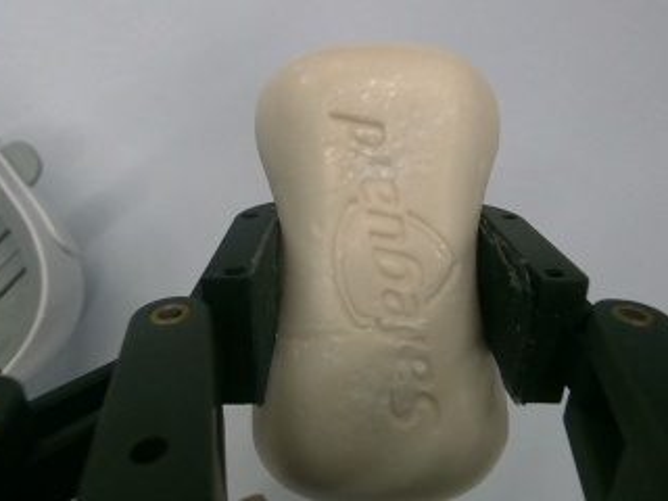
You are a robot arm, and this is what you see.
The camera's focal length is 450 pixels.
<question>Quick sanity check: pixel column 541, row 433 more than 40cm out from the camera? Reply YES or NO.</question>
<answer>NO</answer>
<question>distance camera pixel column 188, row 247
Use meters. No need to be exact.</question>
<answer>0.21m</answer>
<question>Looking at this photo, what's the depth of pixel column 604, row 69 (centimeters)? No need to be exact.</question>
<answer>23cm</answer>
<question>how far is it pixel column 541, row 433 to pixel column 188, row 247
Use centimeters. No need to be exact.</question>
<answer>18cm</answer>
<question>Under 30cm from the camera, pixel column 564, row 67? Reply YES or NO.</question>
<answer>YES</answer>
